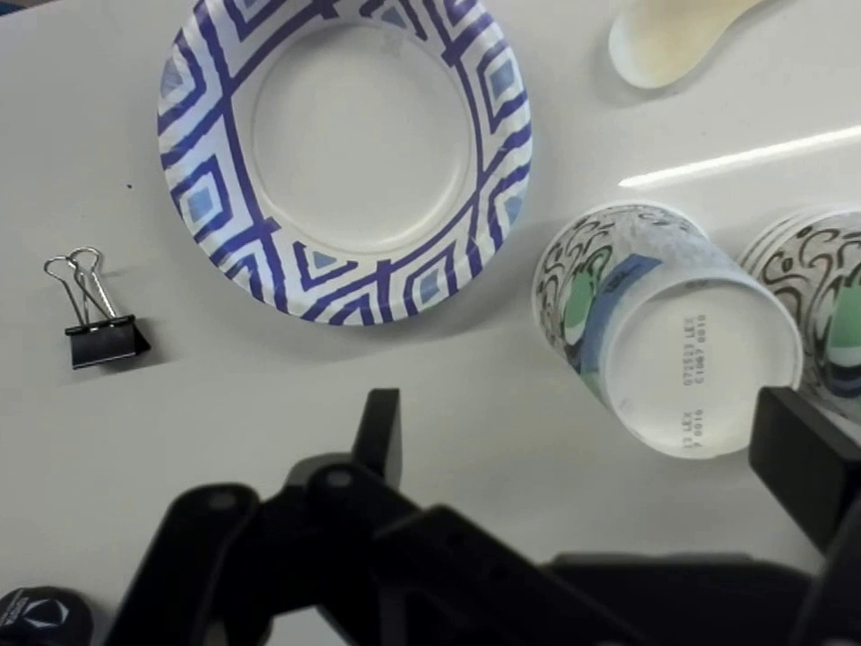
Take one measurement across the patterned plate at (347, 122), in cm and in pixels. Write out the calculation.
Real size: about 14.9 cm
Opposite edges: (161, 162), (529, 162)
Size in pixels = 529 - 161 = 368 px
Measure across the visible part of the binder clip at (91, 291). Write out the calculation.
Real size: about 5.7 cm
Opposite edges: (79, 247), (112, 361)
Size in pixels = sqrt((112 - 79)^2 + (361 - 247)^2) = 119 px
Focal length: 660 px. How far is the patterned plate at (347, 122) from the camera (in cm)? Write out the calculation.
Depth = focal length * real size / size in pixels = 660 * 14.9 / 368 = 26.7 cm
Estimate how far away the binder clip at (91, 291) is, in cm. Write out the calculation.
Depth = focal length * real size / size in pixels = 660 * 5.7 / 119 = 31.6 cm
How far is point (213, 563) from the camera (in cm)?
9.3
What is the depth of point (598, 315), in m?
0.216
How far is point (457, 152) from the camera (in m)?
0.293
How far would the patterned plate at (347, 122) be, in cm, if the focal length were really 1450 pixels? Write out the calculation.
Depth = focal length * real size / size in pixels = 1450 * 14.9 / 368 = 58.7 cm
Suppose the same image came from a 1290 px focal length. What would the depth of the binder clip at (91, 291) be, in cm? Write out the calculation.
Depth = focal length * real size / size in pixels = 1290 * 5.7 / 119 = 61.8 cm
